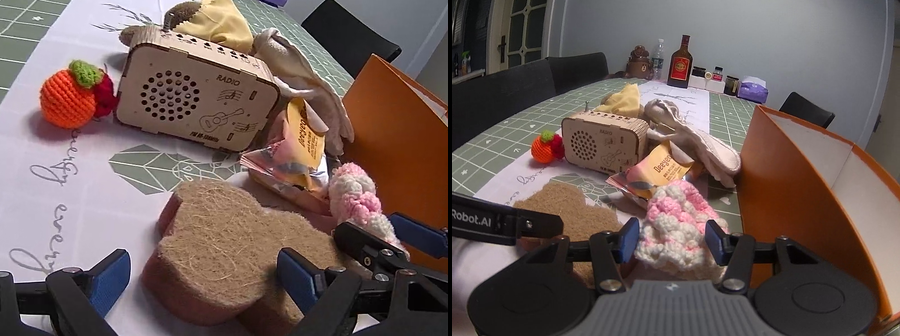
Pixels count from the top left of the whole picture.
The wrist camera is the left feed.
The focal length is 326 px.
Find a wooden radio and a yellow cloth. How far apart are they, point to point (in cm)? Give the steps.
Wooden radio: pixel (197, 95), depth ≈ 23.0 cm
Yellow cloth: pixel (220, 17), depth ≈ 24.3 cm
Difference in the image plane ≈ 7.4 cm
Depth difference = 24.3 - 23.0 = 1.3 cm
Straight-line distance = sqrt(difference in the image plane^2 + depth difference^2) = sqrt(7.4^2 + 1.3^2) = 7.5 cm
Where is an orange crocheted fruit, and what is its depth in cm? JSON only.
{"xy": [66, 100], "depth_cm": 19.5}
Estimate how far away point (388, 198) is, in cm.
28.1
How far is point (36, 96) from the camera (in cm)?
23.2
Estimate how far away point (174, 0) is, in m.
0.564
